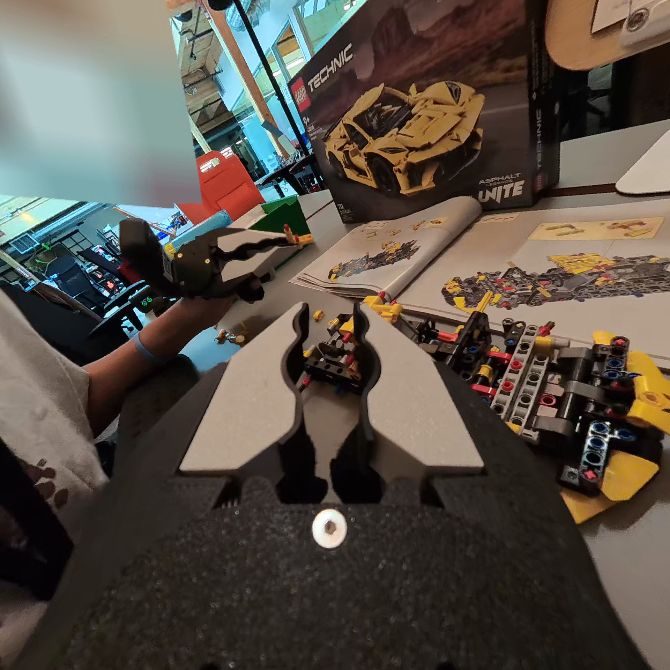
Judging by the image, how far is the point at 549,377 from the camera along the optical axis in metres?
0.173

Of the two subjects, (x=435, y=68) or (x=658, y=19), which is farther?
(x=435, y=68)

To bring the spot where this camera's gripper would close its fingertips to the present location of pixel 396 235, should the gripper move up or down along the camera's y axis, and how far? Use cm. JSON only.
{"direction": "up", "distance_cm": 13.9}

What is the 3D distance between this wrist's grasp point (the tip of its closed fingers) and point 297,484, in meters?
0.139

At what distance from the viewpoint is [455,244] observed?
0.347 m

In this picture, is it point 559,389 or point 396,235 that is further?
point 396,235

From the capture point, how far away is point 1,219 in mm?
4469

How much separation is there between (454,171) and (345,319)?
0.263 m

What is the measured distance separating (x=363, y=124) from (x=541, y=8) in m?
0.230

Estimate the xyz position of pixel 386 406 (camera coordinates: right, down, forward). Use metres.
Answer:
(0.014, 0.020, 0.078)

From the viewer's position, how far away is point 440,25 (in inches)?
11.48

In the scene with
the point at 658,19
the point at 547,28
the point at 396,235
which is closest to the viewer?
the point at 658,19

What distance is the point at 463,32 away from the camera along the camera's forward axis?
28.1 cm

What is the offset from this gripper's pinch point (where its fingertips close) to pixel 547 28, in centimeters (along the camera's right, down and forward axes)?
(19.4, -26.3, 10.3)

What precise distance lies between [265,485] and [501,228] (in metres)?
0.373

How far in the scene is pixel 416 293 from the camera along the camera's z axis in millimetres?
307

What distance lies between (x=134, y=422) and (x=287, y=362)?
33.2 cm

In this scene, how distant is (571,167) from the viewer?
0.365m

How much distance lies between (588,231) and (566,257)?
43mm

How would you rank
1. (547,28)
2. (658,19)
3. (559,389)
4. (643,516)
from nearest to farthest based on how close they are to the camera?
(643,516) → (559,389) → (658,19) → (547,28)

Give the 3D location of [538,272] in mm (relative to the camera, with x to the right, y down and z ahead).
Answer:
(182, -56, 251)

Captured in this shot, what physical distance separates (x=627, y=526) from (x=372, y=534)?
0.147 metres

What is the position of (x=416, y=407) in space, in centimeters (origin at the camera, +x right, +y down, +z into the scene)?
(2.2, 2.0, 7.8)

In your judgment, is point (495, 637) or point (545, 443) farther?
point (545, 443)

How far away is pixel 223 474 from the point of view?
0.062 m

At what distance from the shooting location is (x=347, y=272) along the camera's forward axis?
43.0 centimetres

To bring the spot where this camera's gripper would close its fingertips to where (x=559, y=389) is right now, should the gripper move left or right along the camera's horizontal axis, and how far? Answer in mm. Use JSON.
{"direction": "right", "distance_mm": 131}
